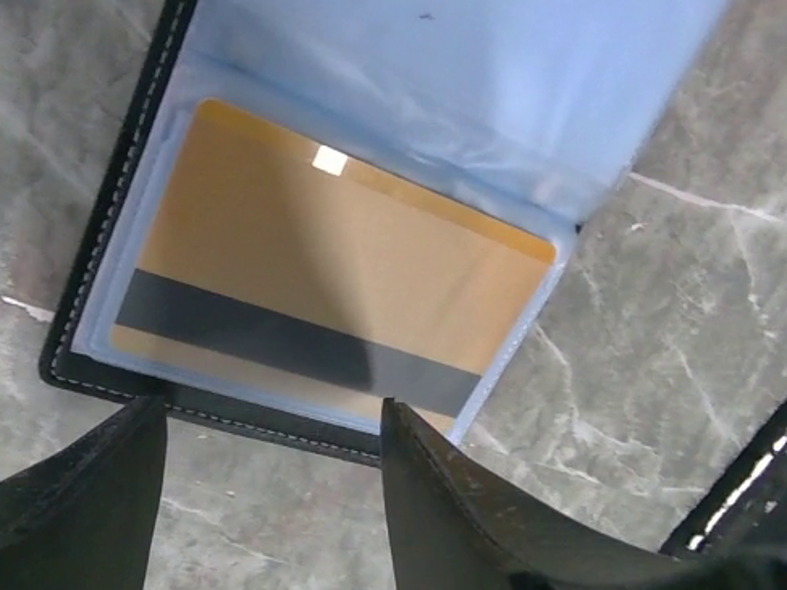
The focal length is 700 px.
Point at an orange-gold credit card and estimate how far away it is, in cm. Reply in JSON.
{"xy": [333, 290], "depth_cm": 14.7}
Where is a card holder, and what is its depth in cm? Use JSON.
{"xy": [404, 91], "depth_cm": 13.2}
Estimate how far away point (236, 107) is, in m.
0.126
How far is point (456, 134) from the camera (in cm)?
13.8
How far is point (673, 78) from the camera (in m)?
0.141
